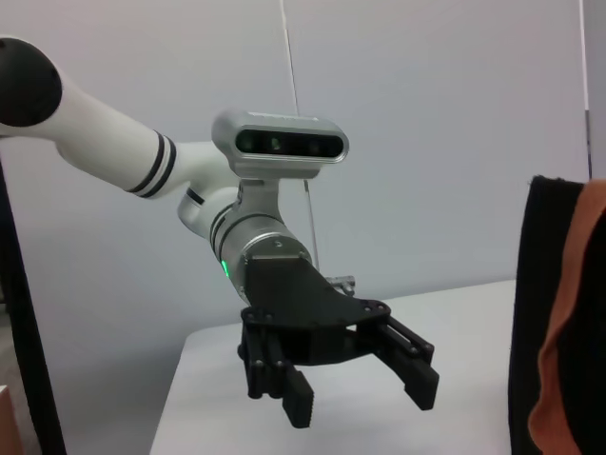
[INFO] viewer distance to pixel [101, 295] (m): 0.813
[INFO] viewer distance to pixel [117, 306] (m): 0.818
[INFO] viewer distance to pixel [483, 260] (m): 0.841
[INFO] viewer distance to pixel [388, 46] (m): 0.775
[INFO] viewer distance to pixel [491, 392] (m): 0.535
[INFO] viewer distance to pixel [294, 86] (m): 0.774
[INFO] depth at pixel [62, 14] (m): 0.736
